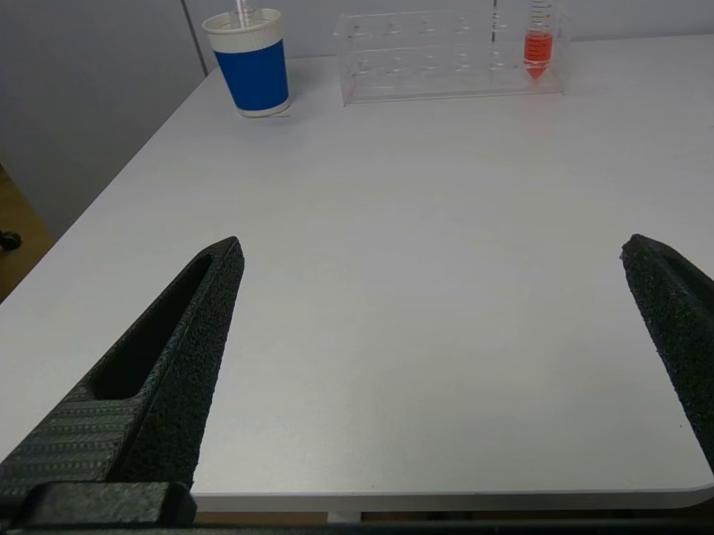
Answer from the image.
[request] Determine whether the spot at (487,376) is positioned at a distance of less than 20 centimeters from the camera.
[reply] no
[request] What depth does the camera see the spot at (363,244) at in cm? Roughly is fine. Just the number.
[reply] 34
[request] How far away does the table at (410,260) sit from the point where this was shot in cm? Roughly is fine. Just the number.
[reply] 32
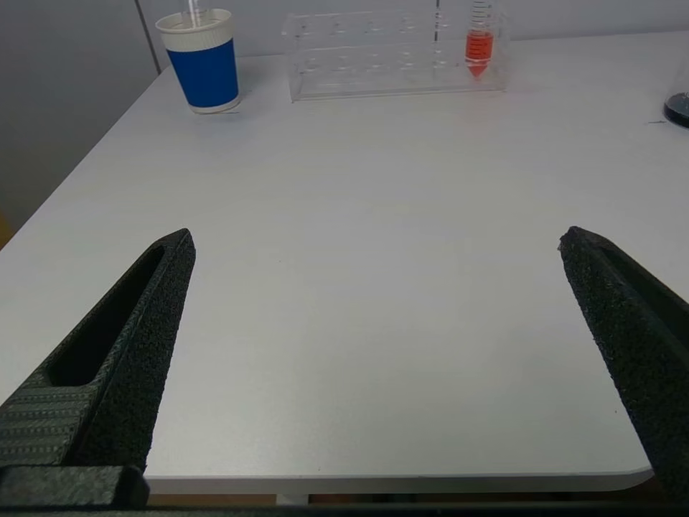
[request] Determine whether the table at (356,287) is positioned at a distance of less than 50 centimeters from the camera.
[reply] yes
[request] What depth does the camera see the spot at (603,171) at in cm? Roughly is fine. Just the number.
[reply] 37
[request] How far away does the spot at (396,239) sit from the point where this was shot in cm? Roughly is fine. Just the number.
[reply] 33
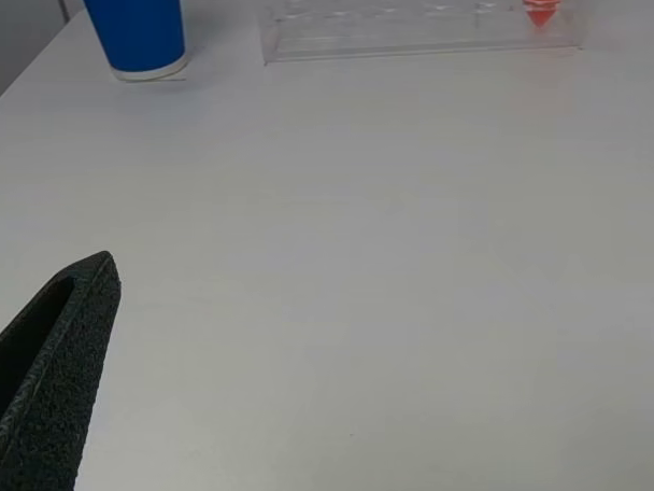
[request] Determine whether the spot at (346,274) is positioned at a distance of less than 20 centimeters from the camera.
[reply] no
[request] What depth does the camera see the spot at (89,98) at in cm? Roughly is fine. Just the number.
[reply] 52
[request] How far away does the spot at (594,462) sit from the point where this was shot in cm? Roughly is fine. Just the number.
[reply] 23
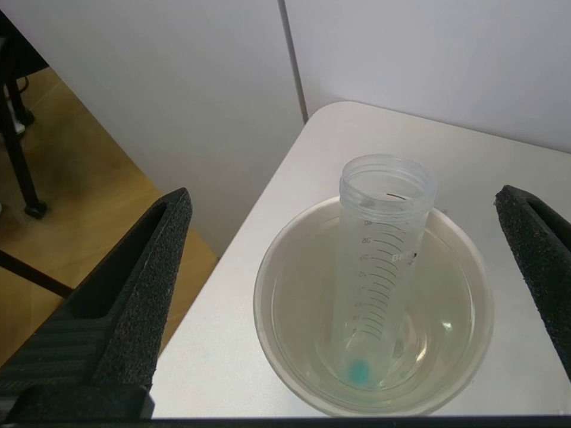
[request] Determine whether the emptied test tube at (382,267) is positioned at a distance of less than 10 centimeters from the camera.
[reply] no
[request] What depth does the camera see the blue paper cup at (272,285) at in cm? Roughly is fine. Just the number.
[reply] 15
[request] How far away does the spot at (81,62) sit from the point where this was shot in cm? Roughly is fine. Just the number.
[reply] 54
